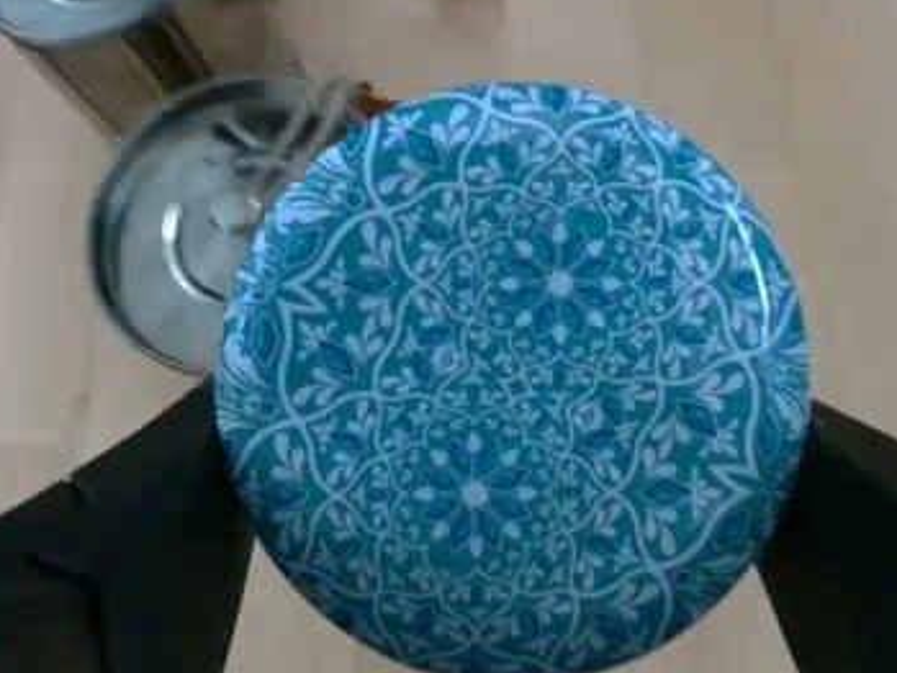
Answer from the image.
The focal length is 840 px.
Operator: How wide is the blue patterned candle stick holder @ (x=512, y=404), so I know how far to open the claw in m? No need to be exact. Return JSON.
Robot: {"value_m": 0.06}
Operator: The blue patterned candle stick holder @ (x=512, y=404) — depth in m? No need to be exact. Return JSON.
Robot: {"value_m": 0.08}
